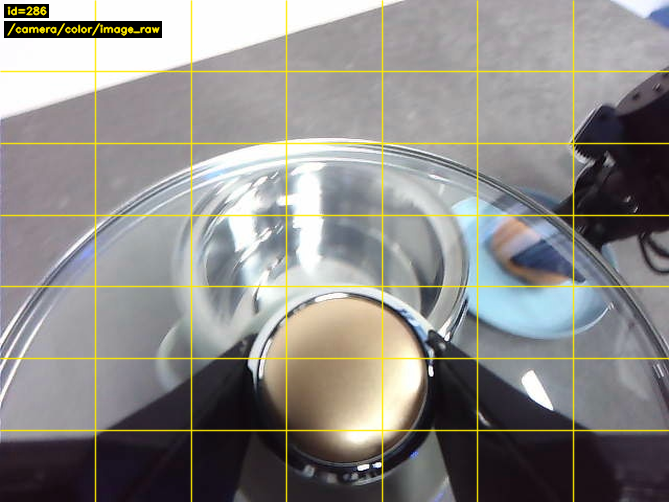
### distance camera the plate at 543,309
Roughly 51.2 centimetres.

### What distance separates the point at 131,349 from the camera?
Roughly 48.9 centimetres.

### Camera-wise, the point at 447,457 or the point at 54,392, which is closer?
The point at 447,457.

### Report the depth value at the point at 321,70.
Roughly 77.3 centimetres.

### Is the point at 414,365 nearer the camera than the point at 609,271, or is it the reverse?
The point at 414,365.

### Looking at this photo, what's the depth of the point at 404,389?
Roughly 10.3 centimetres.

